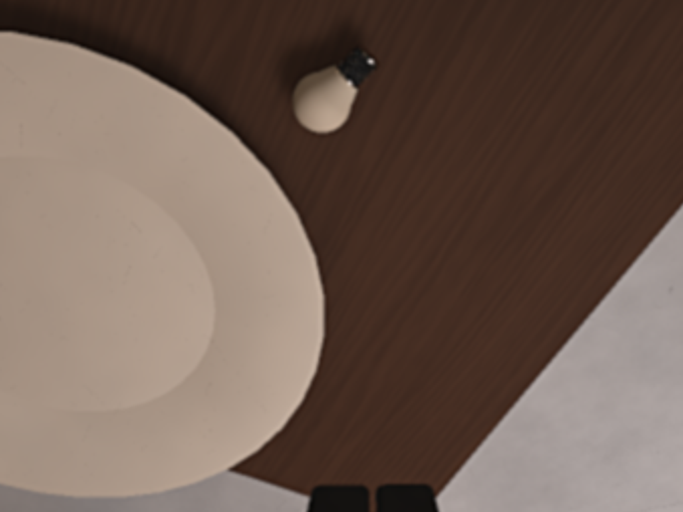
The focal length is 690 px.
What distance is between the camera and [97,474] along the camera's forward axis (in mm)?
370

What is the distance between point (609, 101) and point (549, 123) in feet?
0.083

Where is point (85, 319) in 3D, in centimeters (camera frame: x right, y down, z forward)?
(-12.1, 3.0, 33.1)

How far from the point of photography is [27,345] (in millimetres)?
339

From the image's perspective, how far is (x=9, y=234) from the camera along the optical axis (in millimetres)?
309

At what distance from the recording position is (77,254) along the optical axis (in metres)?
0.314

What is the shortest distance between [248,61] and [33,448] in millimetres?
233

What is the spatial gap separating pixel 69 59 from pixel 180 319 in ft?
0.413

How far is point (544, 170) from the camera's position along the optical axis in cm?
29.5

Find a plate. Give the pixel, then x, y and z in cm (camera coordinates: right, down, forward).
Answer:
(69, 271), at (-12.3, 0.7, 31.8)

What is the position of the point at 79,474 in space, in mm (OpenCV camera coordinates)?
(-139, 117, 370)

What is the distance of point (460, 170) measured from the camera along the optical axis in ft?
0.971

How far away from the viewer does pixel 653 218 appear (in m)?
0.306

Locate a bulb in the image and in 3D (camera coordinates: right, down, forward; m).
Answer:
(331, 91), at (-0.003, -0.061, 0.260)

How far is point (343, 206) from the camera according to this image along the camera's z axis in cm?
30.5
